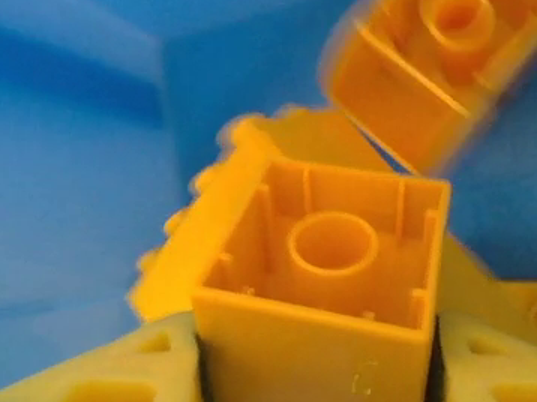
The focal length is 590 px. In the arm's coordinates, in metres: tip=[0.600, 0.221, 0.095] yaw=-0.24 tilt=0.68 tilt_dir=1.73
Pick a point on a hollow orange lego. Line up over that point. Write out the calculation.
Hollow orange lego: at (321, 318)
Spot straight below the gripper: (329, 346)
Error right in the picture ≈ 0.005 m
Error up in the picture ≈ 0.007 m
Picture right, in the arm's axes = (cos(yaw), sin(yaw)) = (cos(-0.24), sin(-0.24)) = (0.971, -0.238)
Picture up, in the arm's axes = (-sin(yaw), cos(yaw)) = (0.238, 0.971)
Move = error right × picture right + error up × picture up = 0.005 × (0.971, -0.238) + 0.007 × (0.238, 0.971) = (0.007, 0.006) m
New position = tip + move = (0.600, 0.221) + (0.007, 0.006) = (0.607, 0.227) m
Length of the move = √(0.007² + 0.006²) = 0.009 m
Lined up to begin with (within 0.02 m)? 0.009 < 0.02, so yes
